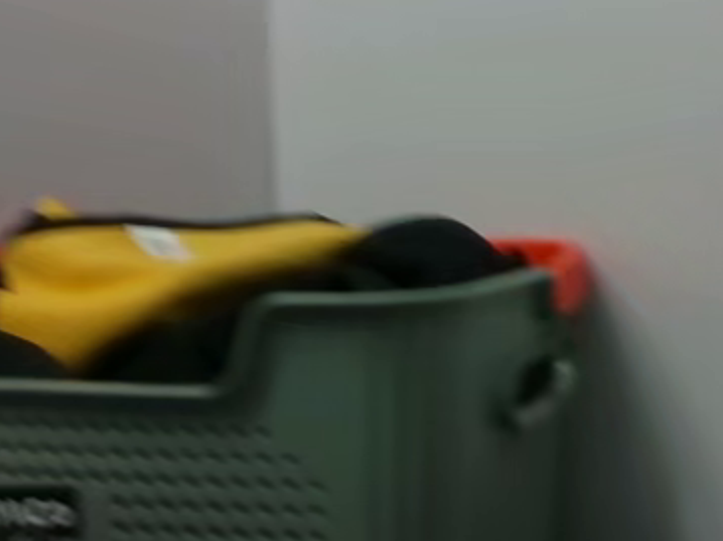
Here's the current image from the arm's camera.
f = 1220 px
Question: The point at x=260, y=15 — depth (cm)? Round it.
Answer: 87 cm

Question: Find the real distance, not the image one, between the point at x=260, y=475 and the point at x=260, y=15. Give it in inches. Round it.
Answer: 19 in

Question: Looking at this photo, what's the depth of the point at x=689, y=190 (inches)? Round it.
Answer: 22 in

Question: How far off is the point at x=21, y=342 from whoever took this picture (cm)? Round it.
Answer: 51 cm

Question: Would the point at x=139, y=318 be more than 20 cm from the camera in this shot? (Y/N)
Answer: Y

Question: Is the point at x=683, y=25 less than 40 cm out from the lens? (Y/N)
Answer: N

